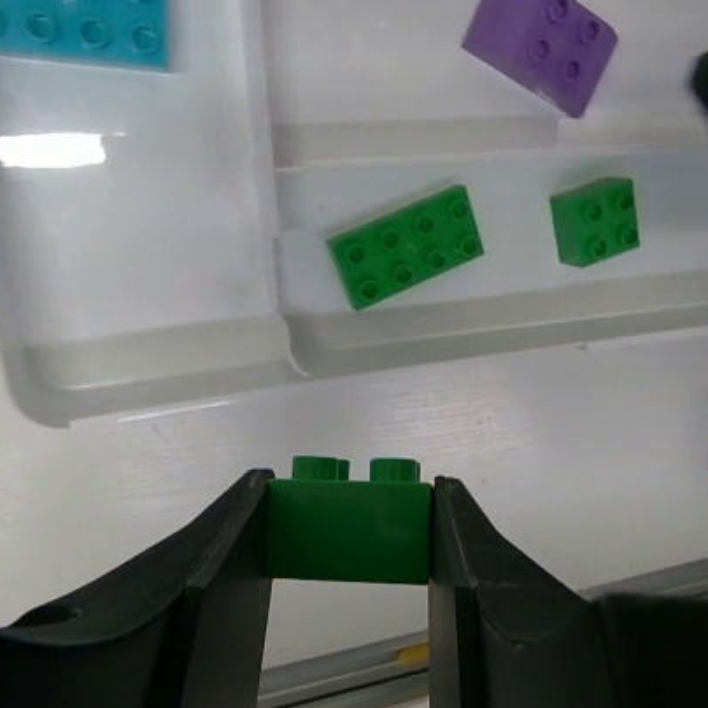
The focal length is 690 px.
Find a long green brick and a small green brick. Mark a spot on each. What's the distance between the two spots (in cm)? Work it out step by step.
Long green brick: pixel (405, 246), depth ~ 29.1 cm
Small green brick: pixel (593, 219), depth ~ 30.0 cm
Difference across the image ~ 8.4 cm
Depth difference = 30.0 - 29.1 = 0.9 cm
Straight-line distance = sqrt(difference across the image**2 + depth difference**2) = sqrt(8.4**2 + 0.9**2) = 8.4 cm
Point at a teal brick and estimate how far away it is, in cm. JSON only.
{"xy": [69, 18], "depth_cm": 22.3}
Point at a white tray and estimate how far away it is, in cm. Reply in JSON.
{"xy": [142, 363], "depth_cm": 28.7}
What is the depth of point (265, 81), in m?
0.26
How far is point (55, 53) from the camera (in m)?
0.23
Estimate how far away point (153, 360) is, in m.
0.29
